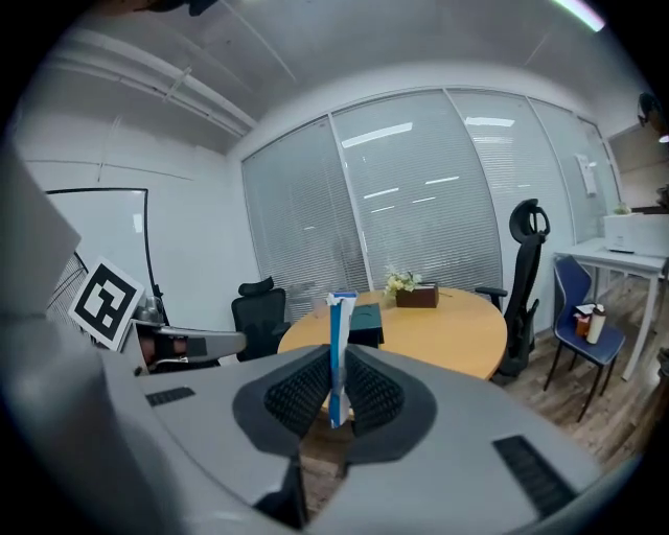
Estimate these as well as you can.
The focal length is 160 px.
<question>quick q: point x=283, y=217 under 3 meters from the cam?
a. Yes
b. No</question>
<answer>a.</answer>
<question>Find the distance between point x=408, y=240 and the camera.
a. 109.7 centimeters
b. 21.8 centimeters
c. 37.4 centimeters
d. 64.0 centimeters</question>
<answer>a.</answer>
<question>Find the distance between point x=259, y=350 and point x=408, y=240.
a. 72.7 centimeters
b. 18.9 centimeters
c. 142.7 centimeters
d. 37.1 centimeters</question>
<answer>c.</answer>
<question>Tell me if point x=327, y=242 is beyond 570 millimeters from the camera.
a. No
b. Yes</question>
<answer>b.</answer>
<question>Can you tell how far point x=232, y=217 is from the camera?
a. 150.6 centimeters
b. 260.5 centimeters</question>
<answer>a.</answer>
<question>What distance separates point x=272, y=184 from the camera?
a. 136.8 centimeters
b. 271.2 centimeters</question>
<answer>a.</answer>
